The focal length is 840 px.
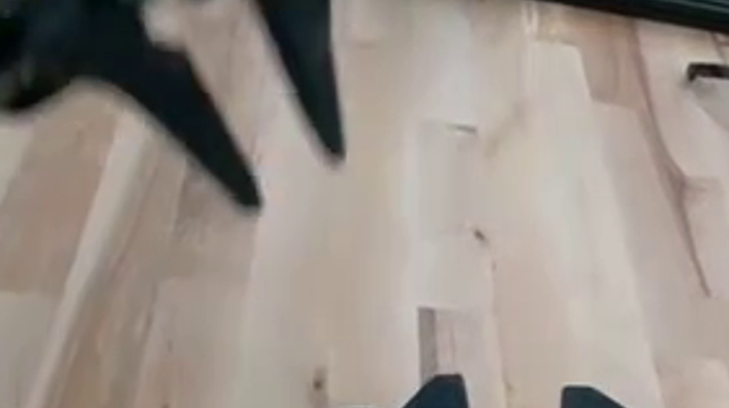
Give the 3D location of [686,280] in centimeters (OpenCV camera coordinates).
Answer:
(19.5, 4.6, 48.9)

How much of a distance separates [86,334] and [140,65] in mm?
187

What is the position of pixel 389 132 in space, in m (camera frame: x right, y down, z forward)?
(0.017, -0.044, 0.539)

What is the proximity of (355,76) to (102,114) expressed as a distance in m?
0.164

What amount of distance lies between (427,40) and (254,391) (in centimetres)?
31.9

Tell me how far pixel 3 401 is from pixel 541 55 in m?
0.434

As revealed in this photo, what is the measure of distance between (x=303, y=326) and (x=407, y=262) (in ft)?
0.244

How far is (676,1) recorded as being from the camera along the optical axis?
0.684 m

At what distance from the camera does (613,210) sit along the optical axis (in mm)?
521

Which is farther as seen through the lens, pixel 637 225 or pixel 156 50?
pixel 637 225

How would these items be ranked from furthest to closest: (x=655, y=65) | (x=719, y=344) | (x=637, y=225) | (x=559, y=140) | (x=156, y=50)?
1. (x=655, y=65)
2. (x=559, y=140)
3. (x=637, y=225)
4. (x=719, y=344)
5. (x=156, y=50)

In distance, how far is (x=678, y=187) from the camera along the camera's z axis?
54.7 cm

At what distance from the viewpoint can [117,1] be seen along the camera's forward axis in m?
0.270

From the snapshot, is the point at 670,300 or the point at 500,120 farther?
the point at 500,120

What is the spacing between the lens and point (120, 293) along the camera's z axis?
425 mm

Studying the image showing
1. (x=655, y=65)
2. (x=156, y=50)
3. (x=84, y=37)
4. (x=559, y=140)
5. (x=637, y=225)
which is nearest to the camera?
(x=84, y=37)

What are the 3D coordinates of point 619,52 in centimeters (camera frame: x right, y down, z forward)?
(19.9, -11.7, 64.5)

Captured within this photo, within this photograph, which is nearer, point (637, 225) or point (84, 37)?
point (84, 37)

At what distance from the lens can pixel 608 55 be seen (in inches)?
25.33

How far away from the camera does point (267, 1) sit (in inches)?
9.99

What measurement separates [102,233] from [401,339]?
16.6 cm

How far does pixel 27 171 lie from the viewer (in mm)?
472

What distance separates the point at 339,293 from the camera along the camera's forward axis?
0.445m
